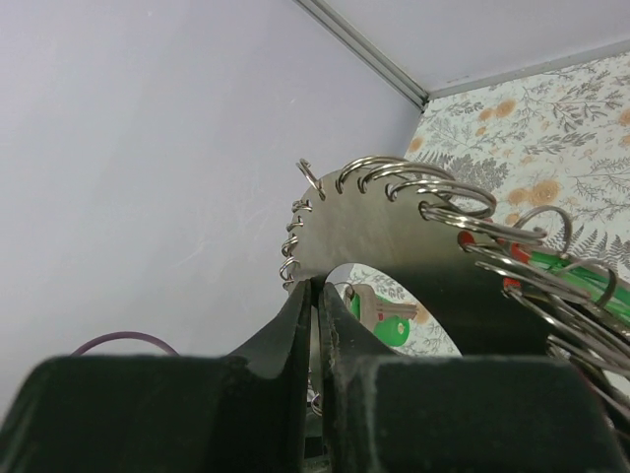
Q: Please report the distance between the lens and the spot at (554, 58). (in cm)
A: 66.1
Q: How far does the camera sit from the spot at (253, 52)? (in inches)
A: 30.6
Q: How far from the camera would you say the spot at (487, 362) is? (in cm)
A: 3.4
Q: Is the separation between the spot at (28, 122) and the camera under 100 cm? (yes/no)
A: yes
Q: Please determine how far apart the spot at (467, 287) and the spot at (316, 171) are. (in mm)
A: 797
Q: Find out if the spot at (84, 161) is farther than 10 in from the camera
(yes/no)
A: yes
